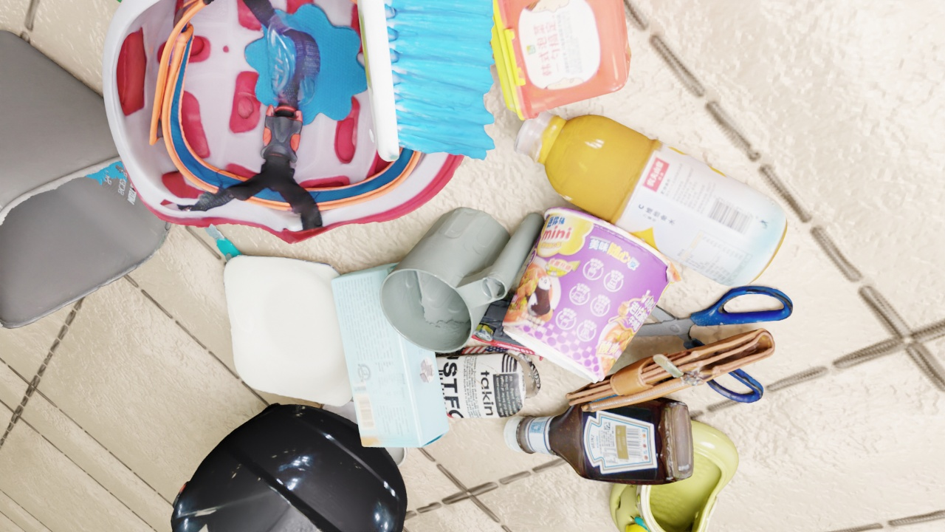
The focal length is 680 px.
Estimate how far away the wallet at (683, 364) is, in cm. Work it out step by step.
Edge pixels: (568, 402), (773, 340)
Real span: about 16.6 cm
Span in the image = sqrt((773 - 568)^2 + (402 - 340)^2) = 214 px
Distance = focal length * real span / span in the image = 680 * 16.6 / 214 = 52.7 cm
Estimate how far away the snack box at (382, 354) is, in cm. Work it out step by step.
Edge pixels: (372, 268), (408, 447)
Real span: about 17.8 cm
Span in the image = sqrt((408 - 372)^2 + (447 - 268)^2) = 183 px
Distance = focal length * real span / span in the image = 680 * 17.8 / 183 = 66.1 cm
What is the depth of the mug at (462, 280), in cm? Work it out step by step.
Edge pixels: (537, 213), (424, 348)
Real span: about 14.6 cm
Span in the image = sqrt((537 - 424)^2 + (348 - 213)^2) = 176 px
Distance = focal length * real span / span in the image = 680 * 14.6 / 176 = 56.4 cm
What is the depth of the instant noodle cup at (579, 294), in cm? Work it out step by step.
Edge pixels: (619, 228), (546, 358)
Real span: about 11.1 cm
Span in the image = sqrt((619 - 546)^2 + (358 - 228)^2) = 149 px
Distance = focal length * real span / span in the image = 680 * 11.1 / 149 = 50.7 cm
